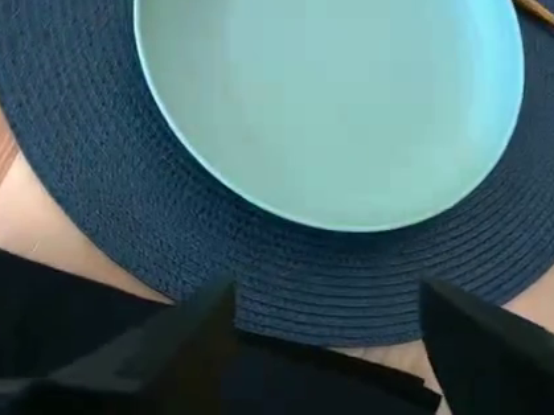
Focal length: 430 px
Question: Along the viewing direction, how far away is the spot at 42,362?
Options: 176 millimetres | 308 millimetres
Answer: 176 millimetres

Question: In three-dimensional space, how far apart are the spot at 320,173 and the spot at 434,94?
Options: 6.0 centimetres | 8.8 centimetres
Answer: 8.8 centimetres

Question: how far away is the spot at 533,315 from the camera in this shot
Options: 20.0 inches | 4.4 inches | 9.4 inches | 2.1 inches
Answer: 9.4 inches

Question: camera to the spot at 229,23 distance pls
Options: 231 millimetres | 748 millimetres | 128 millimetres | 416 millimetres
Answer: 231 millimetres

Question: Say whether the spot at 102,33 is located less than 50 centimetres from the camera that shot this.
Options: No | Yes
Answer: Yes

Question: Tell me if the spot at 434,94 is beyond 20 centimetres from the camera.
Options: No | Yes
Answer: Yes

